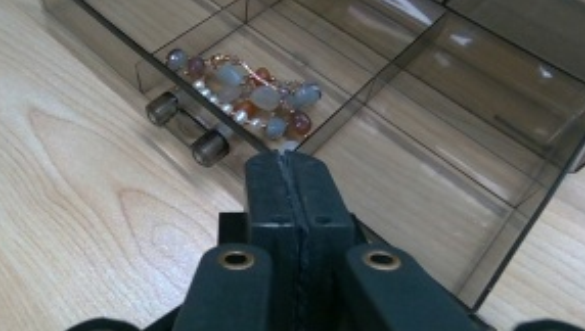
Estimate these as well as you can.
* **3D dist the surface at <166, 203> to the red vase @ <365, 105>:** can't see any red vase
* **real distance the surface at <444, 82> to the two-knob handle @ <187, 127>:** 12 cm
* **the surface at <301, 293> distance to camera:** 8 cm
